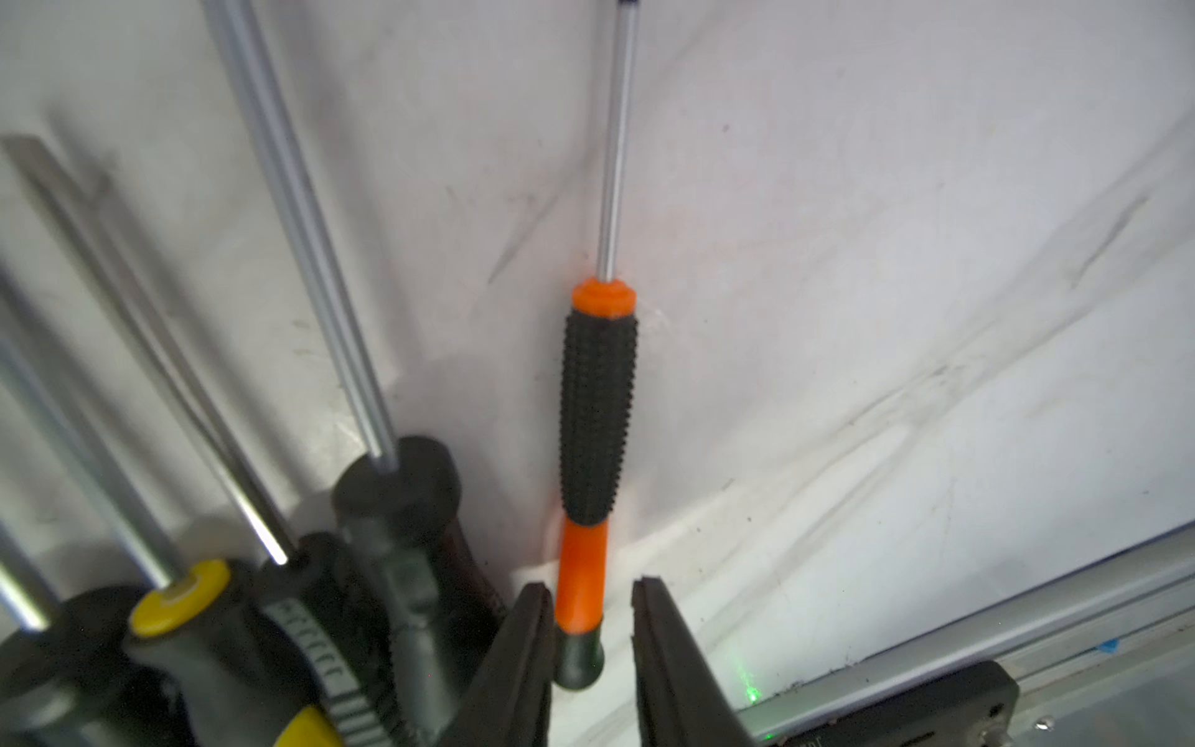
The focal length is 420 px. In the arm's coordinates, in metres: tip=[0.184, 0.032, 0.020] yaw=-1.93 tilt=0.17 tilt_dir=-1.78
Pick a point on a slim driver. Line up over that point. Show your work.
Slim driver: at (597, 415)
Going straight down, the gripper lands at: (593, 607)
Error right in the image ≈ 0.000 m
Error up in the image ≈ 0.047 m
Image right, in the arm's axes = (cos(yaw), sin(yaw)) = (cos(-1.93), sin(-1.93)) = (-0.352, -0.936)
Image up, in the arm's axes = (-sin(yaw), cos(yaw)) = (0.936, -0.352)
Move = error right × image right + error up × image up = 0.000 × (-0.352, -0.936) + 0.047 × (0.936, -0.352) = (0.044, -0.017) m
Target = tip + move = (0.184, 0.032) + (0.044, -0.017) = (0.228, 0.015) m
Distance to move = √(0.044² + (-0.017)²) = 0.047 m
Lined up before moving (within 0.02 m)? 0.047 ≥ 0.02, so no
